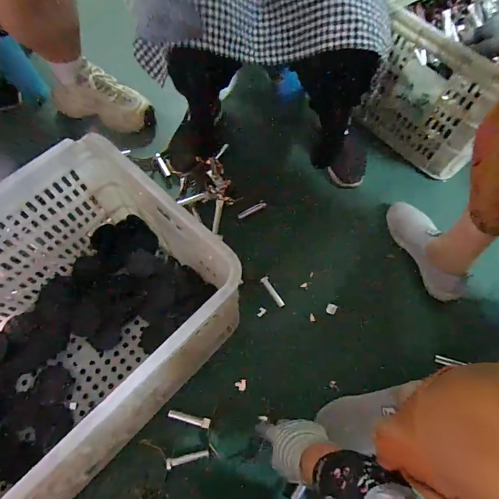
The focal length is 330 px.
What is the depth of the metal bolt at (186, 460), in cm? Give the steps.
Opposite edges: (165, 465), (208, 450)
Real span ≈ 8.2 cm
Span in the image = √((208 − 165)² + (465 − 450)²) = 46 px
Depth = focal length × real span / span in the image = 330 × 8.2 / 46 = 58.8 cm
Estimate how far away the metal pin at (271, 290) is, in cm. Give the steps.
Opposite edges: (262, 277), (282, 307)
Real span ≈ 7.7 cm
Span in the image = √((282 − 262)² + (307 − 277)²) = 36 px
Depth = focal length × real span / span in the image = 330 × 7.7 / 36 = 70.6 cm
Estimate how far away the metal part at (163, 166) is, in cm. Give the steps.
Opposite edges: (155, 153), (168, 177)
Real span ≈ 6.9 cm
Span in the image = √((168 − 155)² + (177 − 153)²) = 27 px
Depth = focal length × real span / span in the image = 330 × 6.9 / 27 = 84.3 cm
